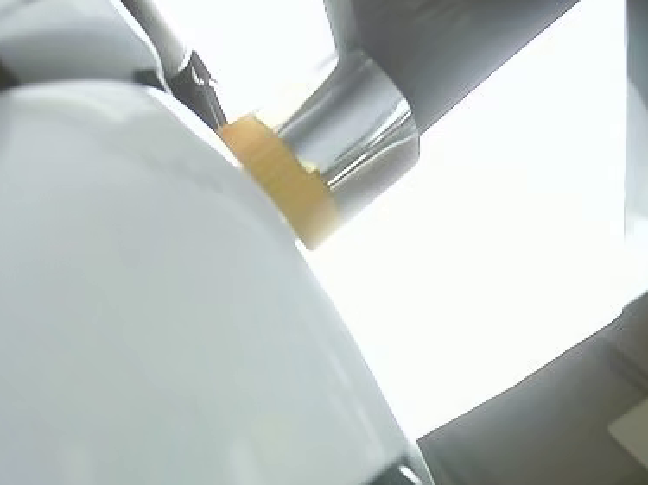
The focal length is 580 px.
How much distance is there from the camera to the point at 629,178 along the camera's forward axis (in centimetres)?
61.5

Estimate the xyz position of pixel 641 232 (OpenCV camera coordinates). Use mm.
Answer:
(368, -12, 662)

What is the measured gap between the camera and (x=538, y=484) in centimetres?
201.5

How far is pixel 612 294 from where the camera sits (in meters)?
0.71

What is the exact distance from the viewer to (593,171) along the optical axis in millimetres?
590

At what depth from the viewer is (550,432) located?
2.04 meters

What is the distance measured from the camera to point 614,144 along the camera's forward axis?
0.58 m

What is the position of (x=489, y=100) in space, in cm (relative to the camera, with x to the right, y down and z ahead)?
(14.1, -11.9, 50.8)

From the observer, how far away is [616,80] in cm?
53.3

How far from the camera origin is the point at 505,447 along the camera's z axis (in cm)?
205.9

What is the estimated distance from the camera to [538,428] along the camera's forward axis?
2051 mm
